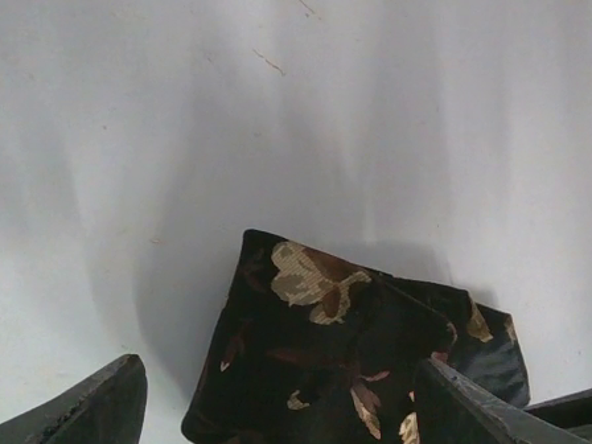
Is the roll at column 320, row 381 on the left or right of the gripper as seen in the photo? Right
